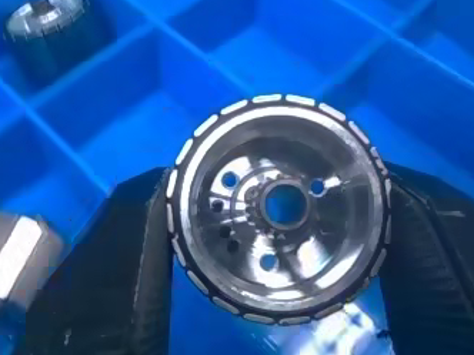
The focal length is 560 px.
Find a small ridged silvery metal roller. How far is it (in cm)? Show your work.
Position in the image: (54, 30)
Opposite edges: (16, 56), (93, 7)
Size in the image = sqrt((93 - 16)^2 + (56 - 7)^2) = 91 px
Physical size: about 3.3 cm
Distance from the camera = focal length * physical size / size in the image = 560 * 3.3 / 91 = 20.3 cm
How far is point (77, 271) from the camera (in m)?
0.07
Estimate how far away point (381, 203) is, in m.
0.09
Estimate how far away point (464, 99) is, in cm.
17.4
